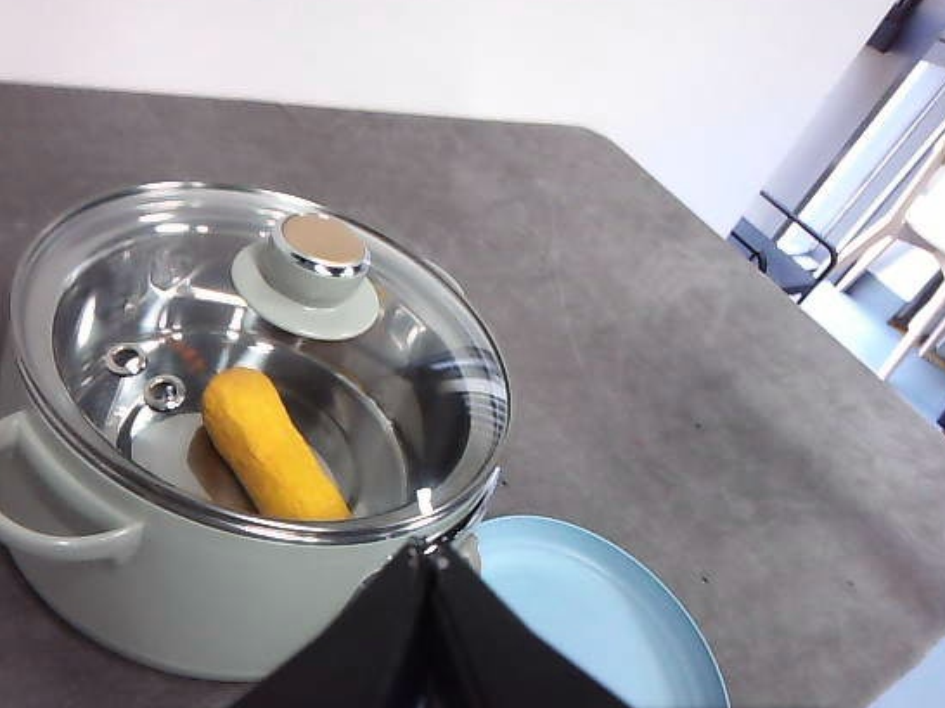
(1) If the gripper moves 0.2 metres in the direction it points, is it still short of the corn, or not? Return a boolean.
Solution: true
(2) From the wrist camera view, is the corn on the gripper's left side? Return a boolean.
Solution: true
